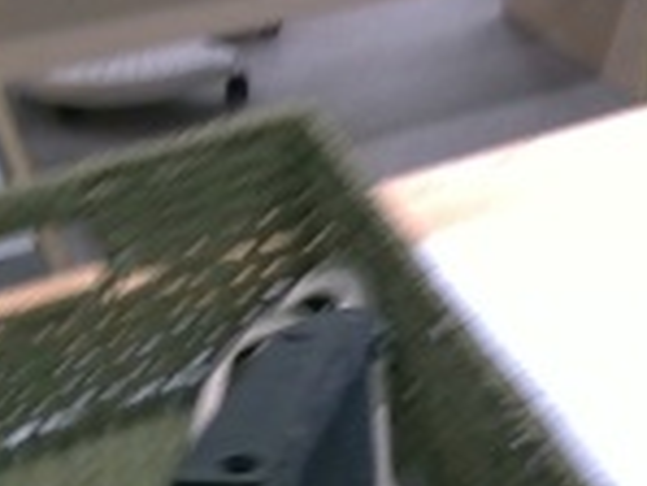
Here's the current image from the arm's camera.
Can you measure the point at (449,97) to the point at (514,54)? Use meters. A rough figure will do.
0.24 meters
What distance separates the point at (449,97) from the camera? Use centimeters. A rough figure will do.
195 centimeters
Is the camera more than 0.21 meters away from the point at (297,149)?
yes
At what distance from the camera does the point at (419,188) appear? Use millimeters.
578 millimeters
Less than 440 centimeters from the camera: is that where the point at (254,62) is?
yes
